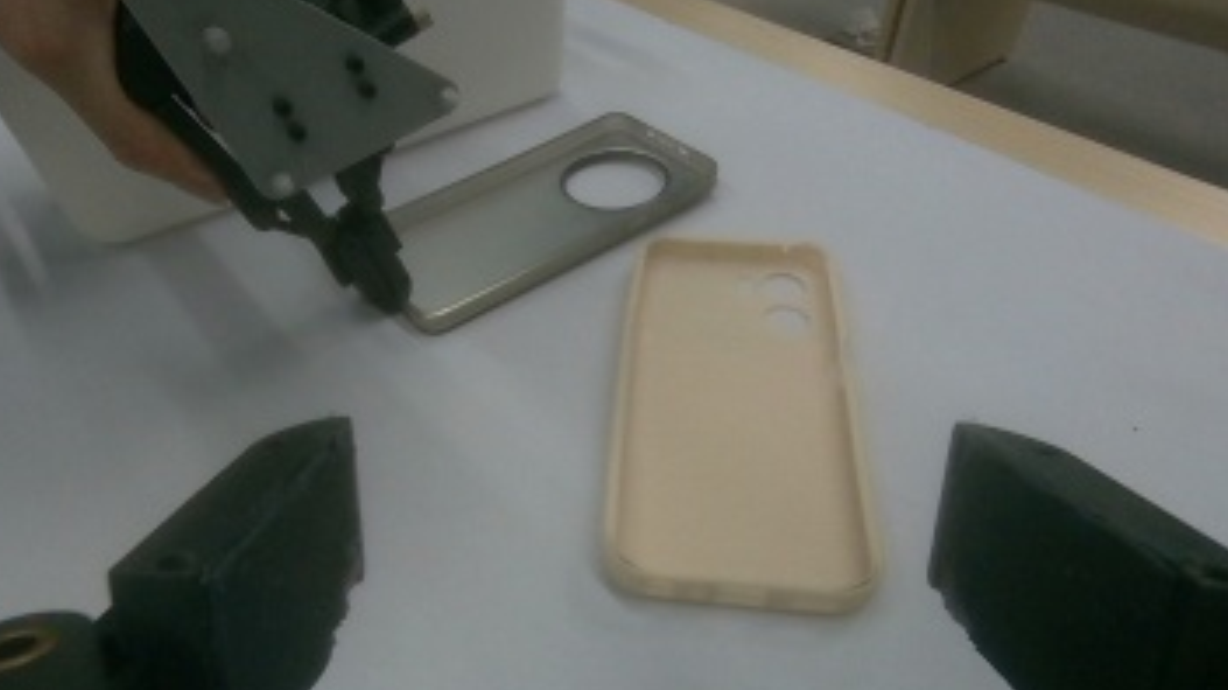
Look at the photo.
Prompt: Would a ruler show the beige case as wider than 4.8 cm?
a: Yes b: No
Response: a

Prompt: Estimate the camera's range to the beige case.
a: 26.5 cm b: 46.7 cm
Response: a

